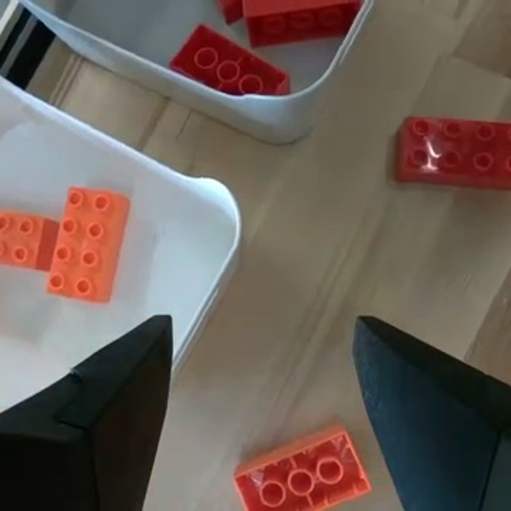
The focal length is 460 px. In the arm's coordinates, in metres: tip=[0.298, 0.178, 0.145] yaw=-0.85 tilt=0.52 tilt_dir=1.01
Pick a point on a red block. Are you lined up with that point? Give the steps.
Red block: at (464, 149)
Spot straight below the gripper: (292, 332)
Error right in the image ~ 0.093 m
Error up in the image ~ 0.095 m
Image right, in the arm's axes = (cos(yaw), sin(yaw)) = (cos(-0.85), sin(-0.85)) = (0.660, -0.751)
Image up, in the arm's axes = (-sin(yaw), cos(yaw)) = (0.751, 0.660)
Move = error right * image right + error up * image up = 0.093 * (0.660, -0.751) + 0.095 * (0.751, 0.660) = (0.133, -0.007) m
Target = tip + move = (0.298, 0.178) + (0.133, -0.007) = (0.431, 0.171) m
Length of the move = sqrt(0.133**2 + (-0.007)**2) = 0.133 m
Lined up (within 0.02 m)? 0.133 >= 0.02, so no
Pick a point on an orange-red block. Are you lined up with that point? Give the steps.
Orange-red block: at (300, 469)
Spot straight below the gripper: (292, 332)
Error right in the image ~ 0.004 m
Error up in the image ~ -0.068 m
Image right, in the arm's axes = (cos(yaw), sin(yaw)) = (cos(-0.85), sin(-0.85)) = (0.660, -0.751)
Image up, in the arm's axes = (-sin(yaw), cos(yaw)) = (0.751, 0.660)
Move = error right * image right + error up * image up = 0.004 * (0.660, -0.751) + (-0.068) * (0.751, 0.660) = (-0.048, -0.048) m
Target = tip + move = (0.298, 0.178) + (-0.048, -0.048) = (0.250, 0.130) m
Length of the move = sqrt((-0.048)**2 + (-0.048)**2) = 0.068 m
Lined up (within 0.02 m)? 0.068 >= 0.02, so no
